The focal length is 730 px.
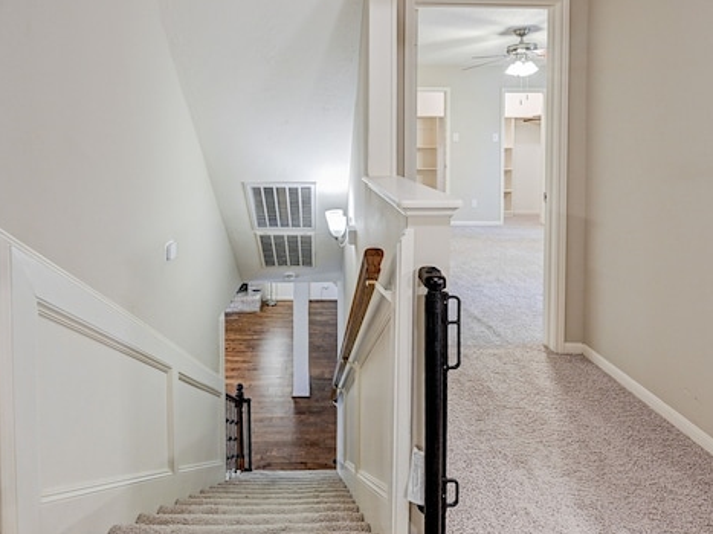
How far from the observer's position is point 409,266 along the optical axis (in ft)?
6.42

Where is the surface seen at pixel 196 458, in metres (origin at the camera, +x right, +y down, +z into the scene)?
(-1.03, 1.23, 4.71)

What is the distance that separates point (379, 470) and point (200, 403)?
2.62m

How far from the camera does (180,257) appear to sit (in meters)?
4.49

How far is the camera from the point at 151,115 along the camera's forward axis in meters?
3.75

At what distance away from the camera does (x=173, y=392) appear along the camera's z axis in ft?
13.0

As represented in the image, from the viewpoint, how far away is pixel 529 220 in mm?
11216

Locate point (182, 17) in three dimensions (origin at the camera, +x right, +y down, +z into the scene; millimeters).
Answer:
(-963, -1381, 4040)

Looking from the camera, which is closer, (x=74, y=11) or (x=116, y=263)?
(x=74, y=11)

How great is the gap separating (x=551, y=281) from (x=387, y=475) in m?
2.00

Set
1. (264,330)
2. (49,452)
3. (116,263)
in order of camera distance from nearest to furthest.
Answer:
(49,452)
(116,263)
(264,330)

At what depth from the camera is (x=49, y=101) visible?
2.29 m

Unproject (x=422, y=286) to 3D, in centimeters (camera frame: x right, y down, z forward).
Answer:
(17, 5, 193)

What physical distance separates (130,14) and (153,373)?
1690 mm

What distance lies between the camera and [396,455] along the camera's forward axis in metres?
2.04

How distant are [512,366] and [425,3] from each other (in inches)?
75.9

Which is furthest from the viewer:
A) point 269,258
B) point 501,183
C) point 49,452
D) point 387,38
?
point 501,183

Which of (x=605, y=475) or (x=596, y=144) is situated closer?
(x=605, y=475)

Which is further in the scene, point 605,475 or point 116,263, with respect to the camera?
point 116,263

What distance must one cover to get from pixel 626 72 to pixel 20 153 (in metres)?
2.60

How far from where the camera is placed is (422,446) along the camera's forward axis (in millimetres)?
1948

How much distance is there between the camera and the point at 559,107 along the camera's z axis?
12.6 ft

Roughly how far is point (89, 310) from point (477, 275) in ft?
13.0
